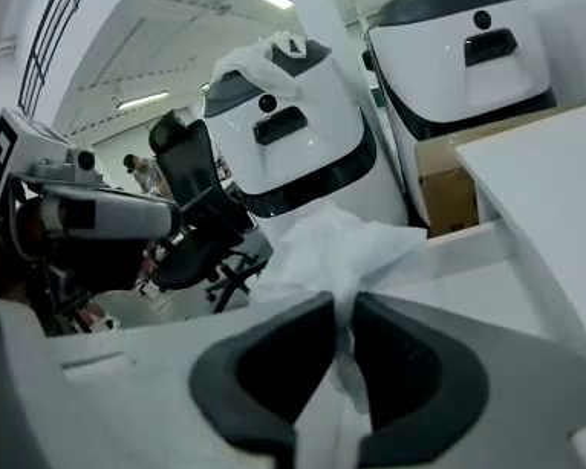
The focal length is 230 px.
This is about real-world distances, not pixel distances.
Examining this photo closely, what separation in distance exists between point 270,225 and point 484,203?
2.341 feet

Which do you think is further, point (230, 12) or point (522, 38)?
point (230, 12)

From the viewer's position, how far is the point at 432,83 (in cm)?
45.7

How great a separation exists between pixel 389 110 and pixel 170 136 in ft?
4.072

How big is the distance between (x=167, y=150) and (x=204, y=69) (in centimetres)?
426.4

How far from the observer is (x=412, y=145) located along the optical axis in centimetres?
66.3

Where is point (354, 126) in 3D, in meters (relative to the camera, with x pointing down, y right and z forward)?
(-0.356, 0.195, 0.682)

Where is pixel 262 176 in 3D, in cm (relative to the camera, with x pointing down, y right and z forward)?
(-19.0, -10.6, 76.5)

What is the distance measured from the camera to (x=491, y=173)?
17.5 cm

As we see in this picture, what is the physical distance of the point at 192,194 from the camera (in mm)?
1383

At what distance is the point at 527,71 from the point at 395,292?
718 millimetres

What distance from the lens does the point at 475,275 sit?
1.005ft

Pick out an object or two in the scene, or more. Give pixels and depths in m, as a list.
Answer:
- paper (341,246): 0.116 m
- drawer wall (475,246): 0.287 m

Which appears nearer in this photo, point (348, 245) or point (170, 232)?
point (348, 245)

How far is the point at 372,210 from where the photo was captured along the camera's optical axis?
81.7 centimetres

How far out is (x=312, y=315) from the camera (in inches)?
4.05

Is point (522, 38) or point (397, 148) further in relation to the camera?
point (397, 148)

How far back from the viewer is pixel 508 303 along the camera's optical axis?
9.69 inches
